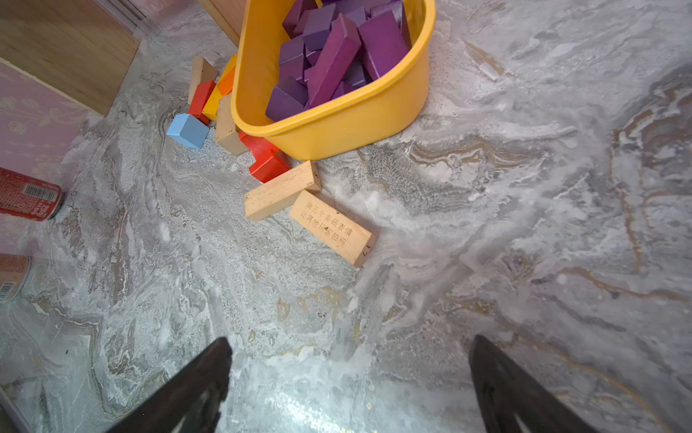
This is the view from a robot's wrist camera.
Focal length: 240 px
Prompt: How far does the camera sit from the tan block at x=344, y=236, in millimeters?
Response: ~179 millimeters

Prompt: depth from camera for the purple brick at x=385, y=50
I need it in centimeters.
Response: ~18.4 centimeters

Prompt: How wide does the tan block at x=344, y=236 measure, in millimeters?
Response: ~24 millimeters

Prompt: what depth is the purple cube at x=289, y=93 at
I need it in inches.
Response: ~8.5 inches

